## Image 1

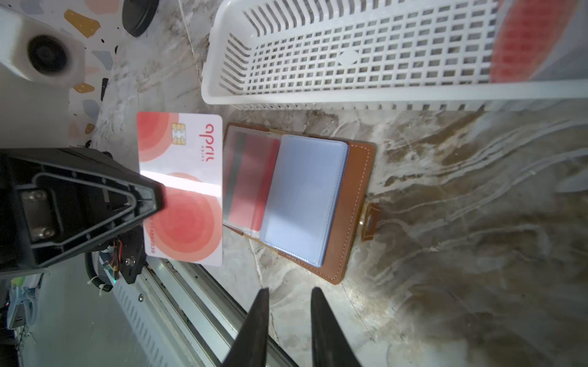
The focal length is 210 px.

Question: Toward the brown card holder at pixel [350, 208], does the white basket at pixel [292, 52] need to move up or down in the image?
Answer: Down.

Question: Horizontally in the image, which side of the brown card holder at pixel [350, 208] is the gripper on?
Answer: Left.

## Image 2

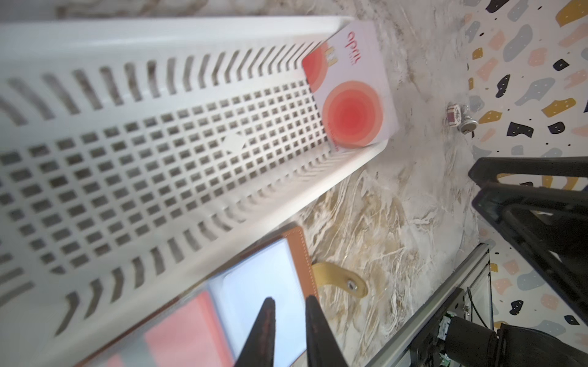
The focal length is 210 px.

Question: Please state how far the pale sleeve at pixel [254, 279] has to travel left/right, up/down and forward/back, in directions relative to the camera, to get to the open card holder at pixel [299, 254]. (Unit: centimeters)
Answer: 3.4cm to the right, 1.0cm up and 2.6cm forward.

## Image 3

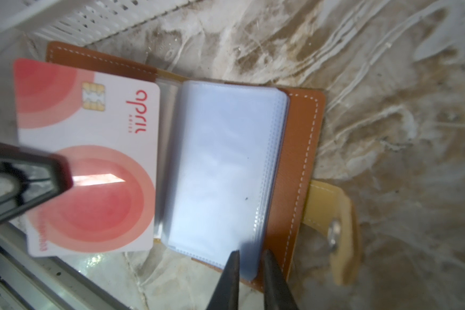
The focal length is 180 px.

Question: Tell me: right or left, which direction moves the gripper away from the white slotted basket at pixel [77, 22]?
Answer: Right.

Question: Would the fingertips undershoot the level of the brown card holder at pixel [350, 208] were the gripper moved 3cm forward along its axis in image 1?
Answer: Yes.

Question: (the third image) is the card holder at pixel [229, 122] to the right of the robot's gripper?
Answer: No.

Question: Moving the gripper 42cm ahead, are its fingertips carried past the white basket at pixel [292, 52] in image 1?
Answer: Yes.

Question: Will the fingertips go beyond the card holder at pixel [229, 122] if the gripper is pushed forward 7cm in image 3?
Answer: Yes.

